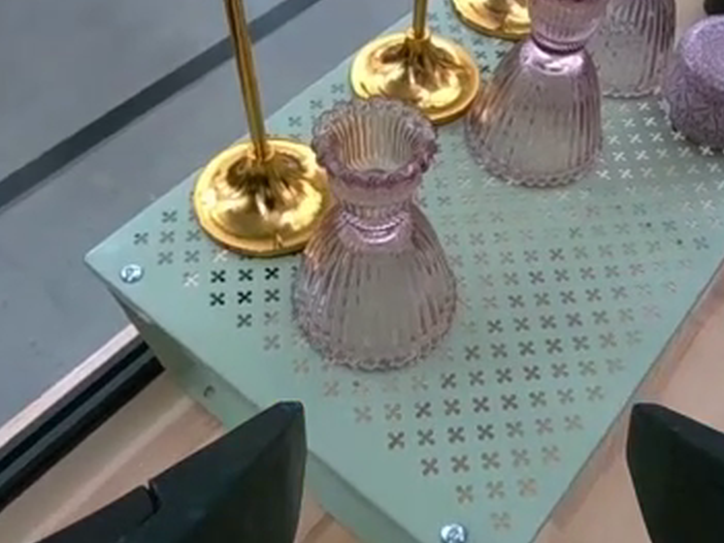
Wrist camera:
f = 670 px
Checking: how far is point column 630, row 339 from my camera right now?
Answer:
approximately 26.7 centimetres
Which of these two is further from the camera: point column 673, row 477, point column 607, row 300?
Answer:
point column 607, row 300
Is the camera more than 90 centimetres away from point column 38, row 318?
Answer:
yes
